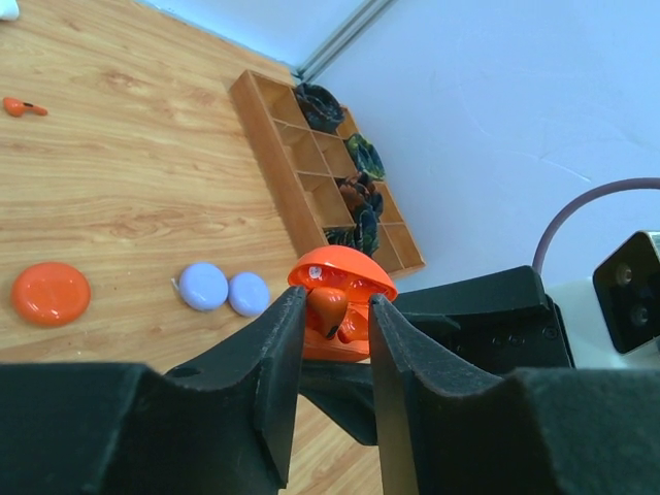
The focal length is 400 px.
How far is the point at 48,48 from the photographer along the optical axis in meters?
0.402

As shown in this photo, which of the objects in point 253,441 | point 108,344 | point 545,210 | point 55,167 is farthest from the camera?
point 545,210

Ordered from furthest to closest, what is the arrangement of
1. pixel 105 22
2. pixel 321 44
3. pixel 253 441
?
1. pixel 321 44
2. pixel 105 22
3. pixel 253 441

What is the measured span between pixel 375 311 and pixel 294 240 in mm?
430

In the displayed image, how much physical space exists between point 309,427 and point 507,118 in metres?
0.550

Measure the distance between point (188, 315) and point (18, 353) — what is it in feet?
0.443

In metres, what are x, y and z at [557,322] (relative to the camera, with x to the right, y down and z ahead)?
(0.097, 0.031, 0.175)

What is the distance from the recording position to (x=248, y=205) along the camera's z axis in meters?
0.518

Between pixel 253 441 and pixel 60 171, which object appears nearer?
pixel 253 441

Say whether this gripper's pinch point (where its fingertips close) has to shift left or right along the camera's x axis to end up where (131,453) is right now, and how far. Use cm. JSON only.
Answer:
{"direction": "left", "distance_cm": 1.8}

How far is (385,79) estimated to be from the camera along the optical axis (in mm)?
765

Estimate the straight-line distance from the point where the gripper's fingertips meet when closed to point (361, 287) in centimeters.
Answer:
1.6

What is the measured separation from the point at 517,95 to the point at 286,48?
43.9cm

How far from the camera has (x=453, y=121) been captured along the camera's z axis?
697mm

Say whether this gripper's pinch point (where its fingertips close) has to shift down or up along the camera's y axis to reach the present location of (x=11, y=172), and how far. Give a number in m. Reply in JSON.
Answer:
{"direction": "up", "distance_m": 0.082}

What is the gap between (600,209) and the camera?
1.917 feet

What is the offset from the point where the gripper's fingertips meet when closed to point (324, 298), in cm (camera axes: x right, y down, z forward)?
(-0.4, -0.1, 0.0)

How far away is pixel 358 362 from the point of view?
0.179 meters

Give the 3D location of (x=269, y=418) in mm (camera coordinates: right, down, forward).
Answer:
(-14, 35, 84)

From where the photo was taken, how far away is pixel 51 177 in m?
0.345

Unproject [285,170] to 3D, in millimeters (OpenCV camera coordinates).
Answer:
(-70, -109, 548)

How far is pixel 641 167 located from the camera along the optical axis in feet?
1.810

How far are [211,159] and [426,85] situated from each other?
42.4 centimetres

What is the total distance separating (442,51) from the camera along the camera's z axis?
69.8cm

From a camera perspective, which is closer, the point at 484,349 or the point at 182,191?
the point at 484,349

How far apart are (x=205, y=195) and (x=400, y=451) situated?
1.449 feet

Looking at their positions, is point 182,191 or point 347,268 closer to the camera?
point 347,268
